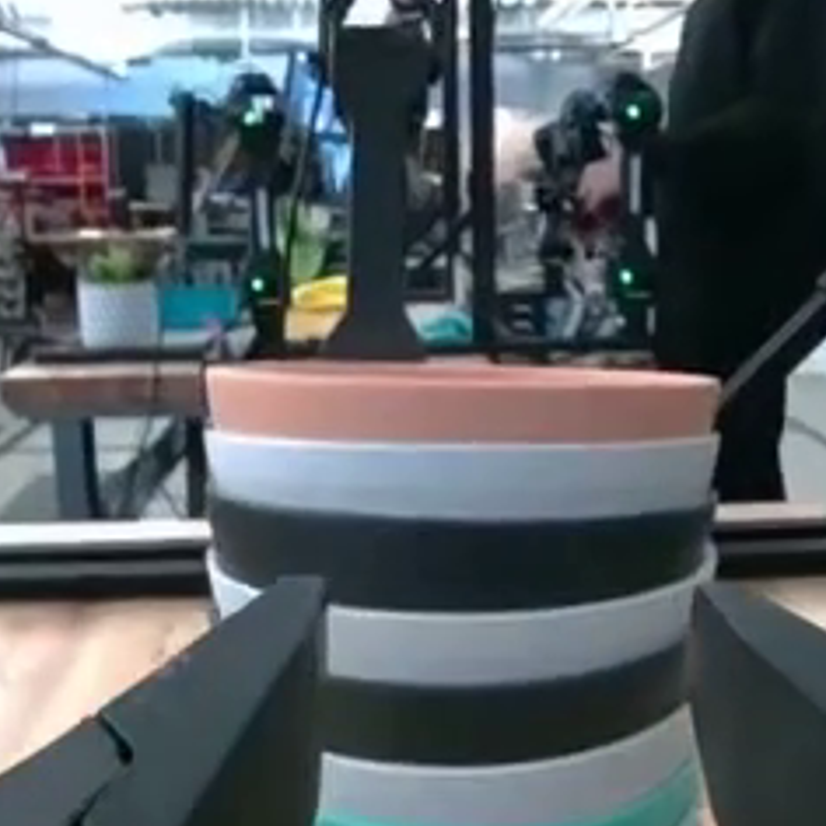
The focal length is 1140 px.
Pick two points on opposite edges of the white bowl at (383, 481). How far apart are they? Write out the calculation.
Actual size ≈ 12.6 cm
Opposite edges: (211, 474), (708, 481)
Size in the image = √((708 − 211)² + (481 − 474)²) = 497 px
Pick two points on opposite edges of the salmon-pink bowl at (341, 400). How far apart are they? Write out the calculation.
Actual size ≈ 12.8 cm
Opposite edges: (207, 399), (711, 410)
Size in the image = √((711 − 207)² + (410 − 399)²) = 504 px
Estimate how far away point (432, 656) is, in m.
0.26
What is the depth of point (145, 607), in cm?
75.8
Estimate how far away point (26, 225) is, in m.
5.44
